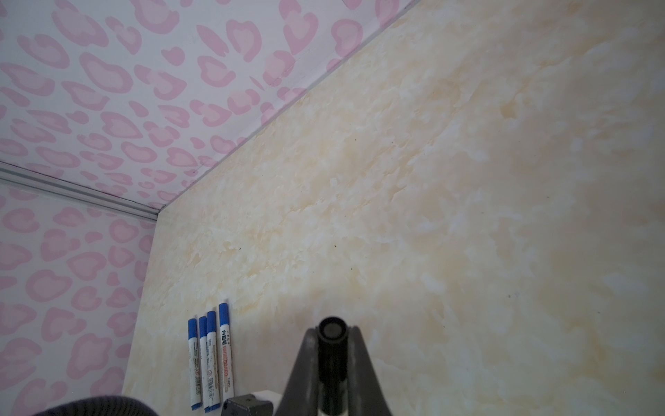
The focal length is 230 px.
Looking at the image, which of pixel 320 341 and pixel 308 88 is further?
pixel 308 88

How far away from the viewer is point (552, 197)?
205mm

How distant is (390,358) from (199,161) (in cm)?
63.5

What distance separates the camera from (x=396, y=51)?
36.2 centimetres

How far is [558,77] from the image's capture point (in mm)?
229

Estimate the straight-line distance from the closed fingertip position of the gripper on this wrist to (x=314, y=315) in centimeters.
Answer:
22.7

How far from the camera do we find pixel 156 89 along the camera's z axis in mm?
464

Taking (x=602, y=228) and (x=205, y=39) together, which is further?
(x=205, y=39)

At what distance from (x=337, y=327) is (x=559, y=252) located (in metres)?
0.21

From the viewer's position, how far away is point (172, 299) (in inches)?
20.88

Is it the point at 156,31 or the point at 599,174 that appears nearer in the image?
the point at 599,174

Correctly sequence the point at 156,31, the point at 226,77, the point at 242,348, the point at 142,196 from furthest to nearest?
the point at 142,196 → the point at 226,77 → the point at 156,31 → the point at 242,348

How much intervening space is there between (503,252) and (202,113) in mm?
589

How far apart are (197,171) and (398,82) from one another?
578 mm

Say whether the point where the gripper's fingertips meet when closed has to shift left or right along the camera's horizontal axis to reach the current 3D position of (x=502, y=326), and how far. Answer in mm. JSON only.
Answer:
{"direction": "right", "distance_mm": 147}

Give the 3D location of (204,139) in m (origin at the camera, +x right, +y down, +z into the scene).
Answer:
(-0.314, -0.163, 0.580)

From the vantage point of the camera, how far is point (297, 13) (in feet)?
1.28

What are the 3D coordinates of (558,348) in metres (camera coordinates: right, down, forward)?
(0.173, 0.099, 0.176)

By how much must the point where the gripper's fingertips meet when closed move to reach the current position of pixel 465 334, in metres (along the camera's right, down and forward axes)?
(0.123, 0.056, 0.116)

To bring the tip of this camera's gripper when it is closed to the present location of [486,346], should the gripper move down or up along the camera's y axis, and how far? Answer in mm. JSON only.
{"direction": "down", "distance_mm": 60}

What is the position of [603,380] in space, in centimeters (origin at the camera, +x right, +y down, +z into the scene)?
(18.9, 11.0, 16.0)

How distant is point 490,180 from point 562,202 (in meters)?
0.06

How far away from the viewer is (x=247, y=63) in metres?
0.45

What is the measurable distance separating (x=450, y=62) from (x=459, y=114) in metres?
0.08

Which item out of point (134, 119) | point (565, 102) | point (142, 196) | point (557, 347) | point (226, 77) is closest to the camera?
point (557, 347)

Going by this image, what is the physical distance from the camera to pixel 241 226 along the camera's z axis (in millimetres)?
460

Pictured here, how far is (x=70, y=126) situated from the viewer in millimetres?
501
